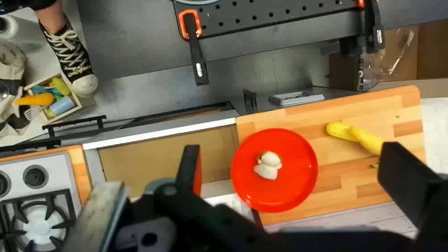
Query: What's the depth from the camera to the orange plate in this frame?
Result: ~72.1 cm
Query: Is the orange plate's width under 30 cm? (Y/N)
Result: Y
